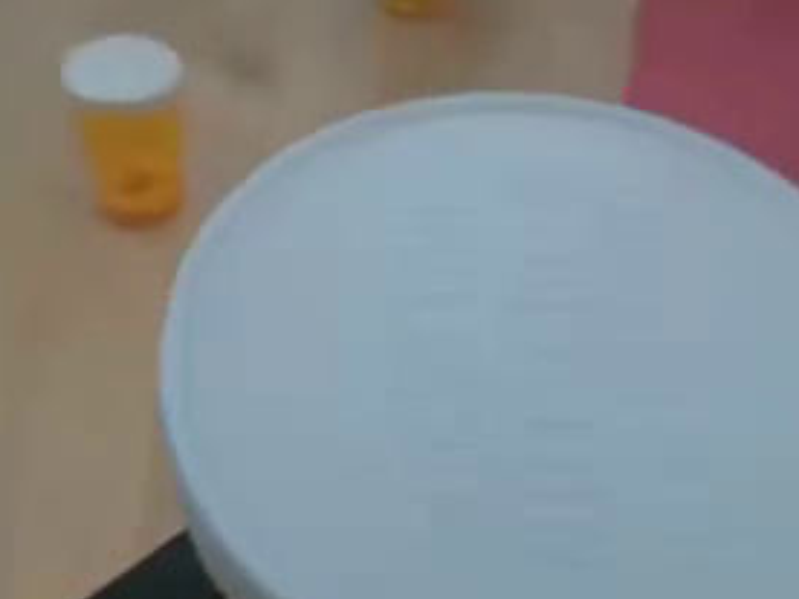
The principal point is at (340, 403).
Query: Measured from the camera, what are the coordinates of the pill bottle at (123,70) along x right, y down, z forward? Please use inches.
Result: (-3.3, -5.0, 14.4)
